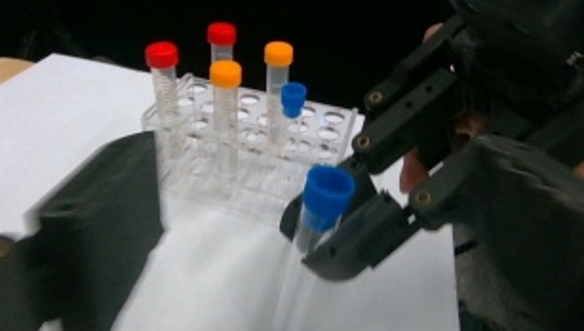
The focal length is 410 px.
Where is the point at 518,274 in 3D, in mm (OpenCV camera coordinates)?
(40, 20, 77)

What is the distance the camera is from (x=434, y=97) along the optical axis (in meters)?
0.166

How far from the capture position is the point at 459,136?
186 millimetres

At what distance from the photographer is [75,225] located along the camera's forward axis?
6.8 cm

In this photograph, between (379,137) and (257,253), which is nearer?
(379,137)

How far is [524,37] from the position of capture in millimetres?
133

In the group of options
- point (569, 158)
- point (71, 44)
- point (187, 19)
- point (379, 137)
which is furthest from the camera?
point (71, 44)

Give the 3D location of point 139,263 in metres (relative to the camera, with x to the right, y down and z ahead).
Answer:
(-0.033, 0.021, 0.090)

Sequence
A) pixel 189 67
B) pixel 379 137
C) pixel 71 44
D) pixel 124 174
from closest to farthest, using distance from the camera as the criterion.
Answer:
pixel 124 174
pixel 379 137
pixel 189 67
pixel 71 44

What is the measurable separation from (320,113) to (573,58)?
21.2 cm

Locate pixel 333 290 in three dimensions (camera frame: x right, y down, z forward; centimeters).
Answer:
(2.8, 8.6, 29.1)

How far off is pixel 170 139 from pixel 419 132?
0.211 metres

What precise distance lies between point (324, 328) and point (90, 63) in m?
0.435

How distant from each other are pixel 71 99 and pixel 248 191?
0.810 feet

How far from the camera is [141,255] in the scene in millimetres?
90

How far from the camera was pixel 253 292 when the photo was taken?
284mm

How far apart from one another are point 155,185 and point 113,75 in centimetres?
45.8

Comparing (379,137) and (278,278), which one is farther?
(278,278)

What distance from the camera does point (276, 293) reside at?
11.23 inches

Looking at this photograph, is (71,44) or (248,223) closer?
(248,223)

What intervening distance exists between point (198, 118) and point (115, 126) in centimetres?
13.7

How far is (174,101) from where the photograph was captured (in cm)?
30.5

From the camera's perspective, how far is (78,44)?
1.302 metres
